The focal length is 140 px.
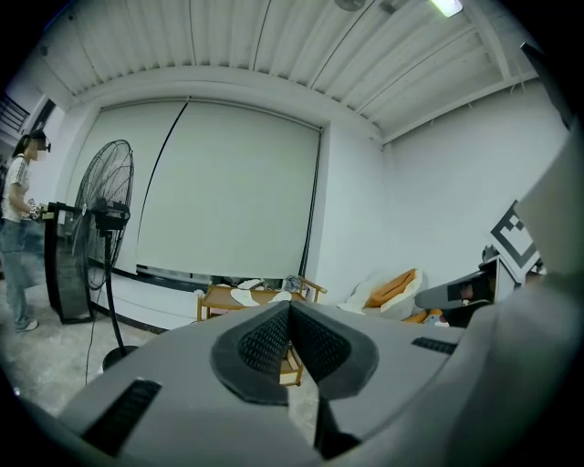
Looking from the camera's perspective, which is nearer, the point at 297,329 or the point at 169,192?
the point at 297,329

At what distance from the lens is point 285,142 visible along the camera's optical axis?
55.14 inches

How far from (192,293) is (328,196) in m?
1.666

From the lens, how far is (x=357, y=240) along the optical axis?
142.0 cm

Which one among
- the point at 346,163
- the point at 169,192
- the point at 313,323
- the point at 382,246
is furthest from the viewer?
the point at 382,246

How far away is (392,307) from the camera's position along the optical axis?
0.793 m

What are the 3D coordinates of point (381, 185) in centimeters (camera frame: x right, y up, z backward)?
(127.1, 67.5, -159.1)

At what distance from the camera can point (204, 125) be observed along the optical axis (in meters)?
1.106

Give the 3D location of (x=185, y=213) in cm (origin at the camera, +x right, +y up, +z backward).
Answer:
(-94.1, 19.8, -109.0)

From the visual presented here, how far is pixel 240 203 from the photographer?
4.151 feet

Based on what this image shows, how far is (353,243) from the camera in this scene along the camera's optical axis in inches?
55.16

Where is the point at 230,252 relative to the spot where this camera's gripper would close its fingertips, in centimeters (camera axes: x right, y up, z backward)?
(-55.3, -10.7, -113.0)

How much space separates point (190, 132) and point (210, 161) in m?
0.455

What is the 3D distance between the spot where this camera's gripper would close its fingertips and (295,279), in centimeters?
129.8

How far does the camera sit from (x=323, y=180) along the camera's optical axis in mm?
1383

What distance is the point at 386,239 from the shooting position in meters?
1.575

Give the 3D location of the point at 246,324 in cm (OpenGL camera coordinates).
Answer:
(-2.4, -5.2, -7.0)

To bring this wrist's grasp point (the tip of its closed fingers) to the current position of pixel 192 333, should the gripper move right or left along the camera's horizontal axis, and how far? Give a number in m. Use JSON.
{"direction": "left", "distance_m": 0.059}

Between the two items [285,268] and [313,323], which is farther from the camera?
[285,268]

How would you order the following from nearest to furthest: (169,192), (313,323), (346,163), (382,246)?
(313,323), (169,192), (346,163), (382,246)

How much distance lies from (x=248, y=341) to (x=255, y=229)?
130.0 cm

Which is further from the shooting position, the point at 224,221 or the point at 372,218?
the point at 372,218

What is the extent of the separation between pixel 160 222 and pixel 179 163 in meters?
0.595

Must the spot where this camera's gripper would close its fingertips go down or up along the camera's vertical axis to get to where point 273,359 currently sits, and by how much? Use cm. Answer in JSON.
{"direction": "down", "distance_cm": 3.4}

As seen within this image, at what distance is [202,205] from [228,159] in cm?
53.3

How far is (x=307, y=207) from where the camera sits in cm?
150.5

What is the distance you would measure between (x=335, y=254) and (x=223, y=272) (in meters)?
1.109
